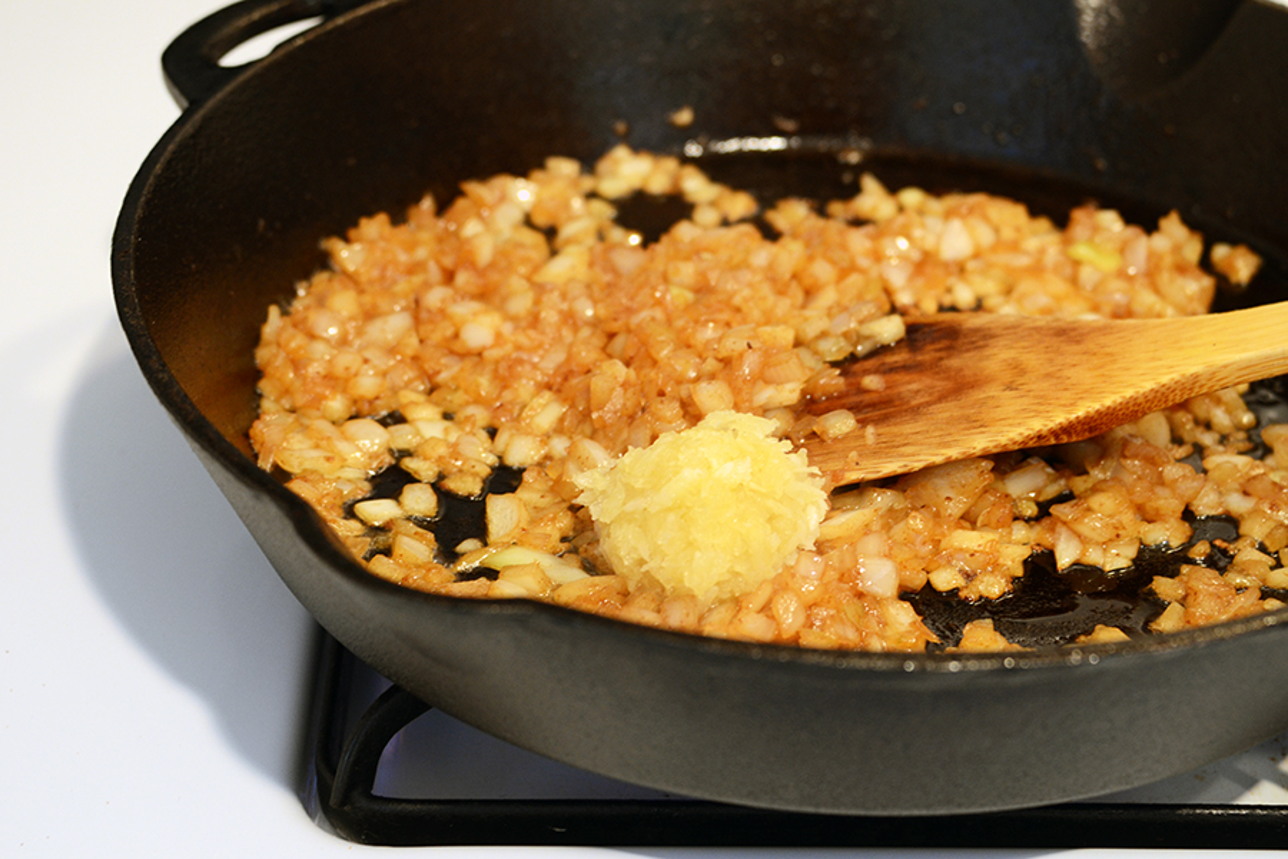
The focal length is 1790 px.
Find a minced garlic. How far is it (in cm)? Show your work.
Location: (706, 506)
Endpoints: (597, 520), (826, 494)
Size in the image = sqrt((826 - 597)^2 + (520 - 494)^2) = 230 px
True size ≈ 4.6 cm
Depth = focal length * true size / size in the image = 1790 * 4.6 / 230 = 35.8 cm
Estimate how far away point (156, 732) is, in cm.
36.7
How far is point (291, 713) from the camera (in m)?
0.37
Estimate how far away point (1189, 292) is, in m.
0.46
